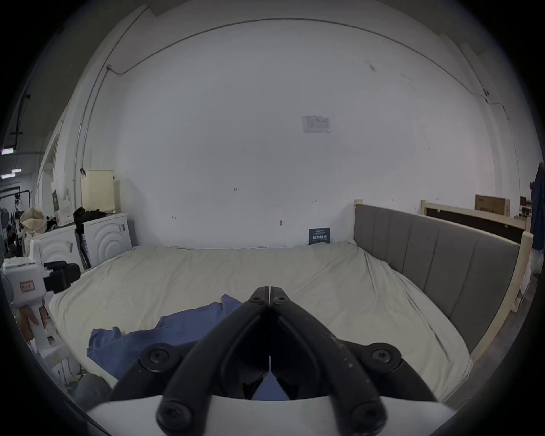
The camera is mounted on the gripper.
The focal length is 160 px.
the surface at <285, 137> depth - 116 cm
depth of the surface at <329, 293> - 56 cm
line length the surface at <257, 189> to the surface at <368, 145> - 101 cm
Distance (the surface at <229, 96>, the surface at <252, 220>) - 111 cm
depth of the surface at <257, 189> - 123 cm
